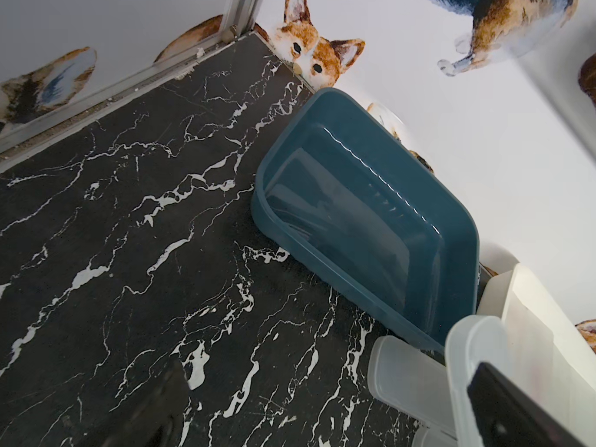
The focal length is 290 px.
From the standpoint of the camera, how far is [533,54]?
34.8 cm

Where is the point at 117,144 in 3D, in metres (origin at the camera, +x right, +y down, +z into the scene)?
(-0.192, -0.081, 0.339)

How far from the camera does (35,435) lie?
24.5 centimetres

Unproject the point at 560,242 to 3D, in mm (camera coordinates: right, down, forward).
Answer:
(478, 32, 478)

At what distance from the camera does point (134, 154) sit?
343mm

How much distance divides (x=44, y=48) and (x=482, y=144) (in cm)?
57.1

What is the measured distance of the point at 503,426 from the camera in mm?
78

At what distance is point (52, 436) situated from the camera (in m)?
0.248

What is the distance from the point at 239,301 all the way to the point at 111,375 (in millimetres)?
120

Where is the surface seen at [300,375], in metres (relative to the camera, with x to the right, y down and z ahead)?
(0.005, 0.160, 0.337)

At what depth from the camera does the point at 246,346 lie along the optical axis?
0.324 m

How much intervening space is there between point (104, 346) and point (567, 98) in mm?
603

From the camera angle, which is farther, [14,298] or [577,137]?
[577,137]

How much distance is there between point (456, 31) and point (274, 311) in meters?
0.433

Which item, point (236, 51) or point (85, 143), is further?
point (236, 51)

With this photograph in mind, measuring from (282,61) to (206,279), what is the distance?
15.79 inches

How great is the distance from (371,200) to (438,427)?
31.2cm

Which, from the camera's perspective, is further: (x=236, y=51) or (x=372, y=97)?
(x=372, y=97)

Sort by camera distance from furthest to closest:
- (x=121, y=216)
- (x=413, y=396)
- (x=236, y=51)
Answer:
(x=236, y=51), (x=413, y=396), (x=121, y=216)

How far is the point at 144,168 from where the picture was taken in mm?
343

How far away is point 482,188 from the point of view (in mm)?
495

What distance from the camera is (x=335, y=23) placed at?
46.0 centimetres

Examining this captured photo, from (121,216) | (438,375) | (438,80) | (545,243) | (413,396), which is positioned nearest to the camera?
(121,216)
